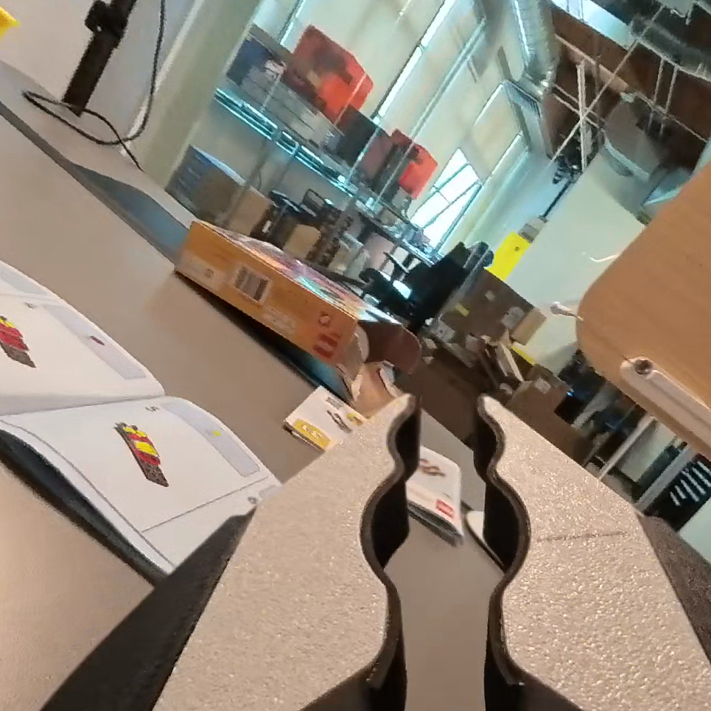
Q1. How far into the scene is the point at (306, 18), counting from the camera?
A) 2.433 m
B) 8.429 m
C) 4.528 m
D) 1.307 m
A1. C

Q2. Which one is closer to the lens, the point at (668, 50) or the point at (57, 400), in this image?
A) the point at (668, 50)
B) the point at (57, 400)
A2. B

Q3. depth of the point at (412, 286)
A) 4.363 m
B) 6.265 m
A3. A

Q4. Please tell me whether the point at (401, 364) or the point at (110, 690) is farther from the camera.
A) the point at (110, 690)
B) the point at (401, 364)
A4. B

